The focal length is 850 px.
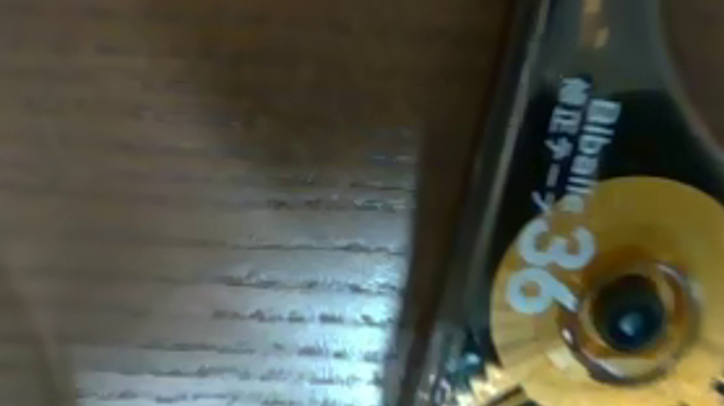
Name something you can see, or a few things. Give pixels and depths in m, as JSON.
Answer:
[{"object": "correction tape", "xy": [608, 282], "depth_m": 0.082}]

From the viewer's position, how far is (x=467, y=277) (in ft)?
0.29

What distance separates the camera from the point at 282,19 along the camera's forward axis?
0.09 meters

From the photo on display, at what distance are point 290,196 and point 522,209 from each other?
0.085ft

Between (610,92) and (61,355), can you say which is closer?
(610,92)

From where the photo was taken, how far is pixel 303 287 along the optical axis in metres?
0.10

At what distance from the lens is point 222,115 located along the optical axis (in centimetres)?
8.9

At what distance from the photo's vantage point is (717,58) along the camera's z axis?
0.287ft

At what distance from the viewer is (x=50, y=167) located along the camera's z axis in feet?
0.30

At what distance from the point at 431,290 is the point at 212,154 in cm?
2.9

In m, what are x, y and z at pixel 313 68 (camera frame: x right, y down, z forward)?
(-0.005, -0.014, 0.087)

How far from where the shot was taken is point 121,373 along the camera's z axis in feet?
0.33

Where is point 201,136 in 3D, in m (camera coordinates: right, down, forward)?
(-0.016, -0.007, 0.090)

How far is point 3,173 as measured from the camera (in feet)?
0.30

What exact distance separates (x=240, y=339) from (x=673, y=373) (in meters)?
0.05

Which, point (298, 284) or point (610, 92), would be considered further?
point (298, 284)

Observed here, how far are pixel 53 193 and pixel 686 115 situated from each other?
0.07 metres
